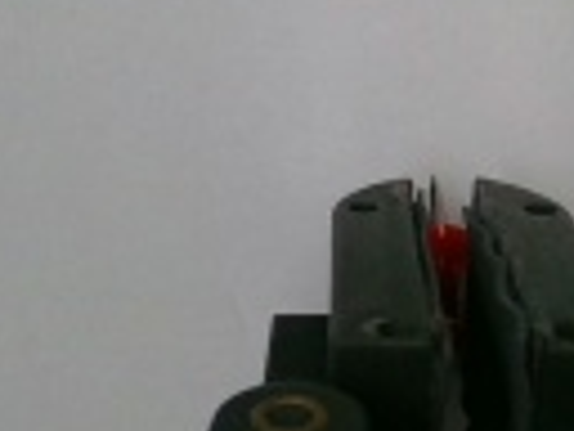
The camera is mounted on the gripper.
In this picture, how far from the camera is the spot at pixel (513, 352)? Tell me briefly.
3.0 inches, roughly.
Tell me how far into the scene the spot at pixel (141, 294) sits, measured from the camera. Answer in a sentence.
The depth is 4.7 inches.
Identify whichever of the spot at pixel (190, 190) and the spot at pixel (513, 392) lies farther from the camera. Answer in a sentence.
I'd go with the spot at pixel (190, 190).
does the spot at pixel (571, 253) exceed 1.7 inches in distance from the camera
Yes
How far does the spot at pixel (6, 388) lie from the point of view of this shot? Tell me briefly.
Approximately 4.7 inches.
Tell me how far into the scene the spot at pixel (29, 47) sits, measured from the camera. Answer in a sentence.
The depth is 5.1 inches.
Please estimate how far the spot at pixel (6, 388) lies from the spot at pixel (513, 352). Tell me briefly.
Around 2.6 inches, point to point.
